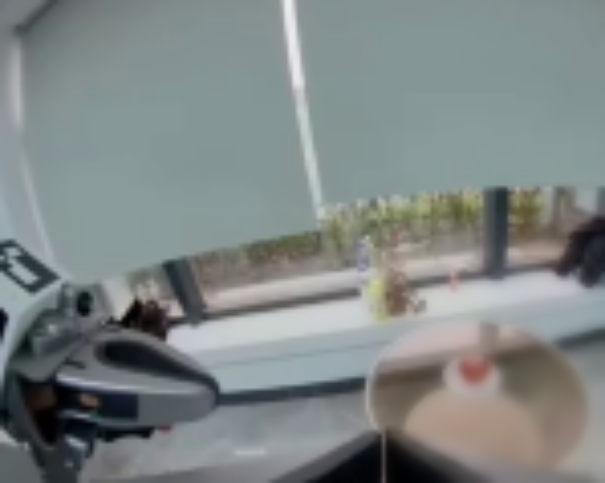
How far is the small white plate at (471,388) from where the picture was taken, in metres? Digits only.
0.51
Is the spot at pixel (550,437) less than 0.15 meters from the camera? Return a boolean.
false
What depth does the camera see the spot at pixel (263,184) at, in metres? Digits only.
1.25
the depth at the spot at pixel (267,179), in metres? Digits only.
1.24
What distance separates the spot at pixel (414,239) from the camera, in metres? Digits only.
1.38
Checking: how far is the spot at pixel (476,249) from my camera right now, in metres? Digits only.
1.31
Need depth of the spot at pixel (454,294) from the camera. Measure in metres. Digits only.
1.16
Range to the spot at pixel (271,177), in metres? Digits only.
1.24
